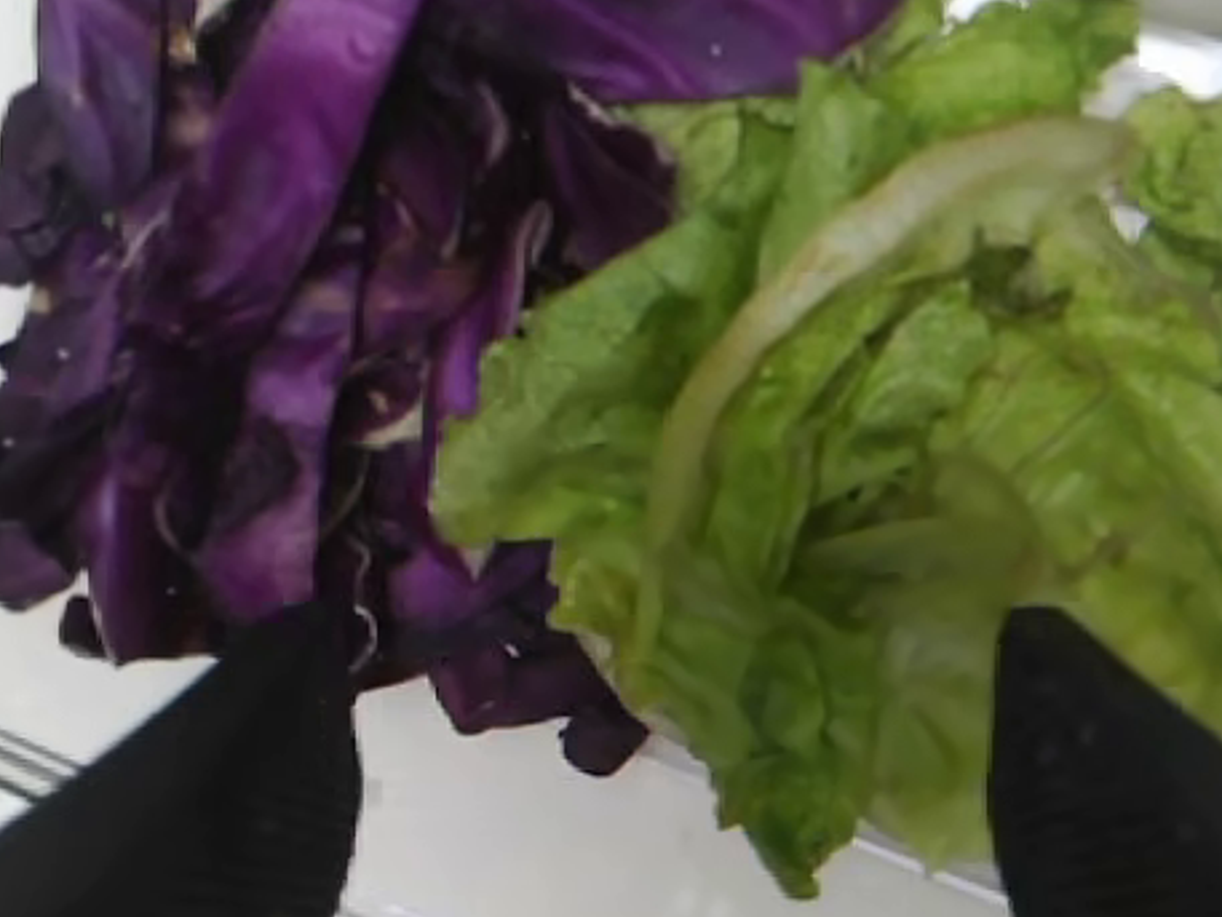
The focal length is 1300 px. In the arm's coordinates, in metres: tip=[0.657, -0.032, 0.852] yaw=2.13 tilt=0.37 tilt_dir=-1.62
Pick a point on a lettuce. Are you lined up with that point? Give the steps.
Lettuce: at (961, 469)
Where the gripper would land: (772, 567)
Error right in the image ≈ 0.021 m
Error up in the image ≈ 0.011 m
Image right, in the arm's axes = (cos(yaw), sin(yaw)) = (cos(2.13), sin(2.13)) = (-0.531, 0.848)
Image up, in the arm's axes = (-sin(yaw), cos(yaw)) = (-0.848, -0.531)
Move = error right × image right + error up × image up = 0.021 × (-0.531, 0.848) + 0.011 × (-0.848, -0.531) = (-0.020, 0.012) m
New position = tip + move = (0.657, -0.032) + (-0.020, 0.012) = (0.637, -0.020) m
Distance to move = √((-0.020)² + 0.012²) = 0.023 m
Lined up (within 0.02 m)? 0.023 ≥ 0.02, so no
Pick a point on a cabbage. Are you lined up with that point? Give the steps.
Cabbage: at (268, 201)
Where the gripper would land: (772, 567)
Error right in the image ≈ -0.070 m
Error up in the image ≈ 0.043 m
Image right, in the arm's axes = (cos(yaw), sin(yaw)) = (cos(2.13), sin(2.13)) = (-0.531, 0.848)
Image up, in the arm's axes = (-sin(yaw), cos(yaw)) = (-0.848, -0.531)
Move = error right × image right + error up × image up = -0.070 × (-0.531, 0.848) + 0.043 × (-0.848, -0.531) = (0.001, -0.082) m
New position = tip + move = (0.657, -0.032) + (0.001, -0.082) = (0.658, -0.114) m
Distance to move = √(0.001² + (-0.082)²) = 0.082 m
Lined up (within 0.02 m)? 0.082 ≥ 0.02, so no
